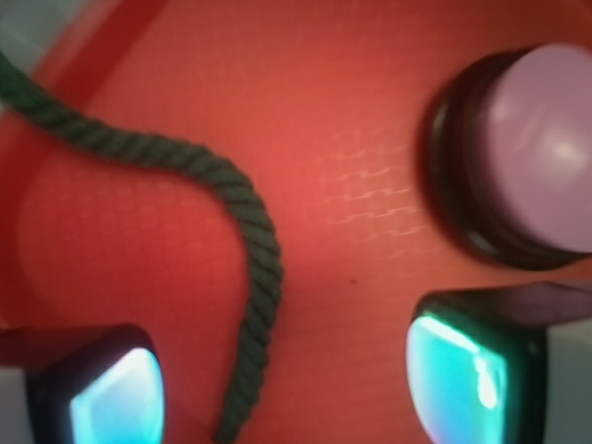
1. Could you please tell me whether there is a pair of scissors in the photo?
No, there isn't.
2. distance from camera to the surface at 529,199?
Approx. 10.1cm
3. For the log: distance between the surface at 314,226 and the surface at 297,3?
Approx. 9.1cm
4. Out of the surface at 408,33 and the pink button at pixel 554,150, which one is the farther away?
The surface at 408,33
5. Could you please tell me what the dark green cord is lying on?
The dark green cord is lying on a red surface.
6. Based on this photo, what's the distance between the pink button at pixel 554,150 and the surface at 529,199?
Approx. 1.8cm
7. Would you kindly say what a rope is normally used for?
A rope is normally used for tying, pulling or securing things.
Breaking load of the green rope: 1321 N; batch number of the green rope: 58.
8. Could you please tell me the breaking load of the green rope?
1321 N
